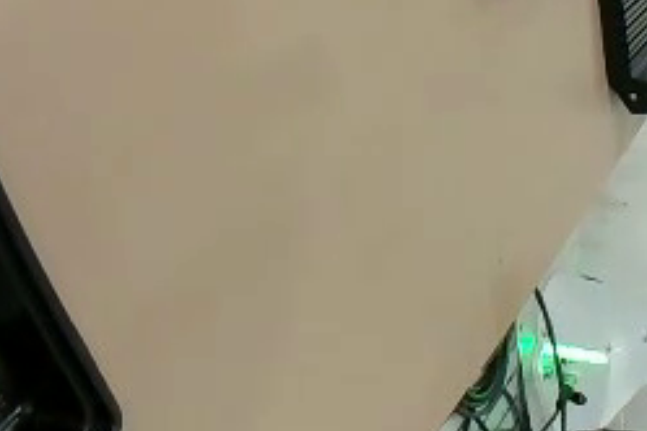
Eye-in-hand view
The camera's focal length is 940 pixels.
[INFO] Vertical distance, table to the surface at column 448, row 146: 0.0 cm
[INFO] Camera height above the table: 23.6 cm
